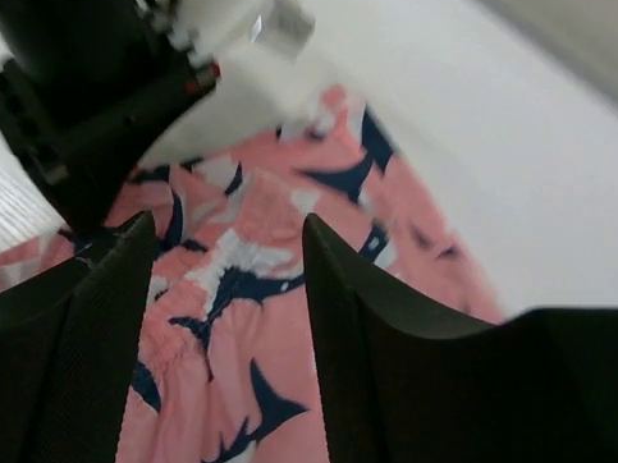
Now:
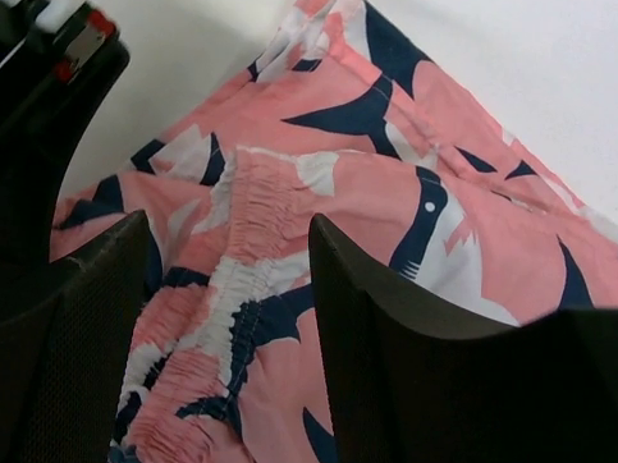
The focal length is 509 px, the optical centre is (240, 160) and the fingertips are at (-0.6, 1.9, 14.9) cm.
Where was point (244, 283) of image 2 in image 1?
[236, 253]
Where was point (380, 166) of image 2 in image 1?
[347, 209]
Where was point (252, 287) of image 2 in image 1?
[241, 258]
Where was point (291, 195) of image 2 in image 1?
[283, 208]
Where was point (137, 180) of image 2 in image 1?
[183, 177]
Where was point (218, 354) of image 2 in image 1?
[207, 291]
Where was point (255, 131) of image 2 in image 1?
[270, 168]
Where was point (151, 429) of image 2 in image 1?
[149, 325]
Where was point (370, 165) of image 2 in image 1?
[340, 206]
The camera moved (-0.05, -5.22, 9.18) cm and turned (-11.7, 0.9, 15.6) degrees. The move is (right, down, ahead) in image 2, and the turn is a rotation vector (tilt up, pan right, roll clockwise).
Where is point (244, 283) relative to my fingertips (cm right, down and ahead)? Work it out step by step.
Same point in image 1: (236, 253)
Lens distortion: small
Corrected for the turn = (236, 253) rotated by (11.7, -0.9, -15.6) degrees = (239, 148)
Shift in y = 148 − 283 = -135 px
Pixels from centre = 148 − 160 = -12 px
Depth = (focal length × move down − pixels from centre × move ahead) ÷ shift = (509 × (-5.22) − (-12) × 9.18) ÷ (-135) = (-2656.98 − (-110.16)) ÷ (-135) = -2546.82 ÷ (-135) = 18.9 cm
Right of the camera = (x − centre x) × depth ÷ focal length = (244 − 240) × 18.9 ÷ 509 = 0.1 cm
Down from the camera = (y − centre y) × depth ÷ focal length = (283 − 160) × 18.9 ÷ 509 = 4.6 cm
Offset = (right, down, depth) − fingertips = (0.1, 4.6, 18.9) − (-0.6, 1.9, 14.9) = (0.7, 2.7, 4.0) cm
Between the fingers? no
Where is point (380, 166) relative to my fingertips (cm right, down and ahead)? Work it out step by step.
Same point in image 1: (347, 209)
Lens distortion: small
Corrected for the turn = (347, 209) rotated by (11.7, -0.9, -15.6) degrees = (335, 76)
Shift in y = 76 − 166 = -90 px
Pixels from centre = 76 − 160 = -84 px
Depth = (focal length × move down − pixels from centre × move ahead) ÷ shift = (509 × (-5.22) − (-84) × 9.18) ÷ (-90) = (-2656.98 − (-771.12)) ÷ (-90) = -1885.86 ÷ (-90) = 21.0 cm
Right of the camera = (x − centre x) × depth ÷ focal length = (380 − 240) × 21.0 ÷ 509 = 5.8 cm
Down from the camera = (y − centre y) × depth ÷ focal length = (166 − 160) × 21.0 ÷ 509 = 0.2 cm
Offset = (right, down, depth) − fingertips = (5.8, 0.2, 21.0) − (-0.6, 1.9, 14.9) = (6.4, -1.7, 6.1) cm
Between the fingers? no
